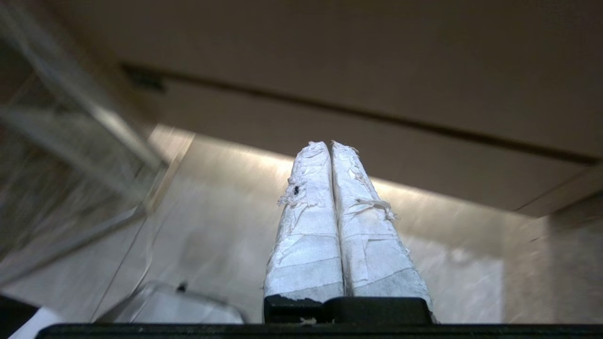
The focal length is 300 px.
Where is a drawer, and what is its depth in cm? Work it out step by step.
Location: (377, 155)
Endpoints: (160, 106), (551, 188)
Span in the image = √((551 − 160)² + (188 − 106)²) = 400 px
Real span ≈ 97.0 cm
Distance from the camera = focal length × real span ÷ span in the image = 300 × 97.0 ÷ 400 = 72.8 cm
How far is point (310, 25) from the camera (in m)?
0.457
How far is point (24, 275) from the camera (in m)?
1.001
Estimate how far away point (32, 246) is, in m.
1.030
